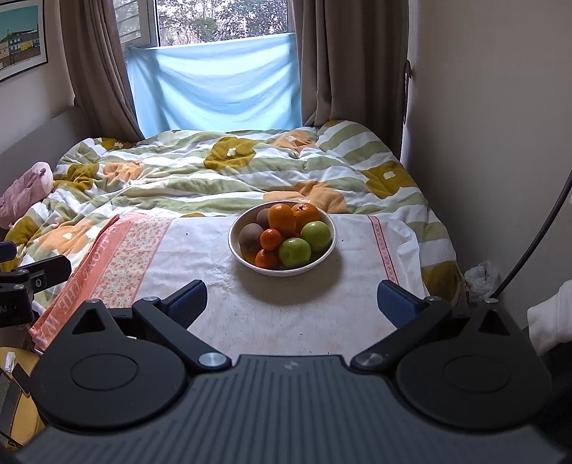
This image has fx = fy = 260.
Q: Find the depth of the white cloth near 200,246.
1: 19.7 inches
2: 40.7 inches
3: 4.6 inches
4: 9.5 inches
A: 1
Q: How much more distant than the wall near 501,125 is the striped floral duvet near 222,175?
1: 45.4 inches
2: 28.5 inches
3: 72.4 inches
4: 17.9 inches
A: 4
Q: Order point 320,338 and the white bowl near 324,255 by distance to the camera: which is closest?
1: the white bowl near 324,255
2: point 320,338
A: 2
